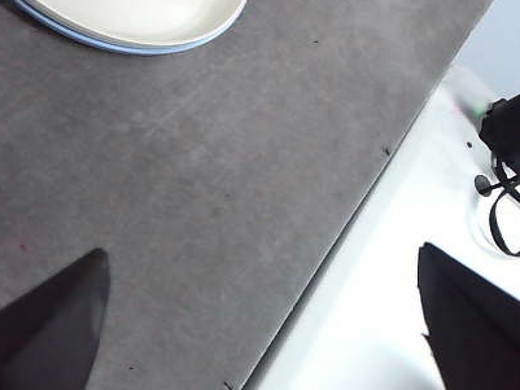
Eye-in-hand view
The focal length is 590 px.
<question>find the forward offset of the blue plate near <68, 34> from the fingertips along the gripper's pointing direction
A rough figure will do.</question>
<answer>26cm</answer>
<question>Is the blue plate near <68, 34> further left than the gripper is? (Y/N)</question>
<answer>Y</answer>
